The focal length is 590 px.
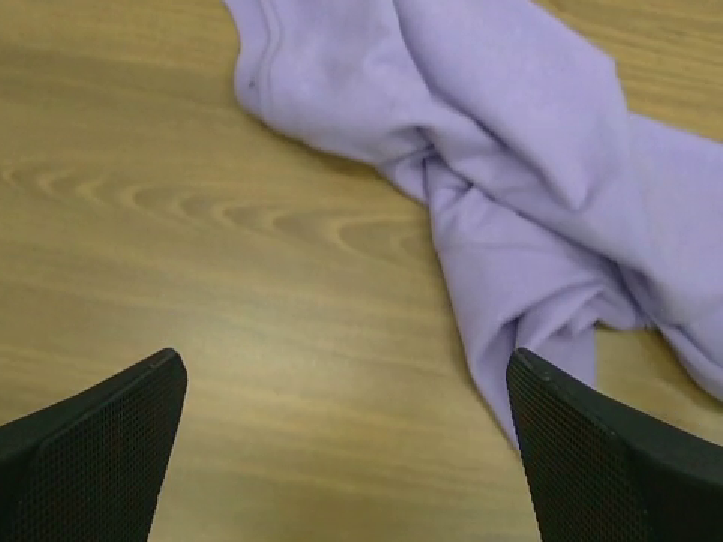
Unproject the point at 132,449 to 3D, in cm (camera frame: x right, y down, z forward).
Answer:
(-4.6, 3.6, 11.7)

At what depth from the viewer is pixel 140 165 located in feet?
1.06

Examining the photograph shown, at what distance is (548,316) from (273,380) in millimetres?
142

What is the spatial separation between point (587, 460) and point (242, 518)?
0.23 m

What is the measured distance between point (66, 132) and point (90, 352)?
0.12m

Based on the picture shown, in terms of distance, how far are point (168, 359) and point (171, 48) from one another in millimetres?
258

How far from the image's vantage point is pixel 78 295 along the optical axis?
0.31 m

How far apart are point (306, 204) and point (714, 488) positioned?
277mm

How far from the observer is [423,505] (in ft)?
0.95

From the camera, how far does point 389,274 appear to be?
1.039 feet

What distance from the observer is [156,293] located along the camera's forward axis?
1.011 ft

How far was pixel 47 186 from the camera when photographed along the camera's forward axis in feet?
1.04

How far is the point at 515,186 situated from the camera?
29.8cm

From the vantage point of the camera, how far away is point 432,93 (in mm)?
306

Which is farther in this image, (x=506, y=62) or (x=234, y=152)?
(x=234, y=152)

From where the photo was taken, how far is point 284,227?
0.32m

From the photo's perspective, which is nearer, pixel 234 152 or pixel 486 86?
pixel 486 86

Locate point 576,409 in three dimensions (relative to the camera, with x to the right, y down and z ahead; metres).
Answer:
(0.038, 0.024, 0.101)

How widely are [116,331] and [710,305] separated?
0.984ft

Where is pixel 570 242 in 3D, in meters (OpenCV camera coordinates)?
(0.106, -0.014, 0.295)
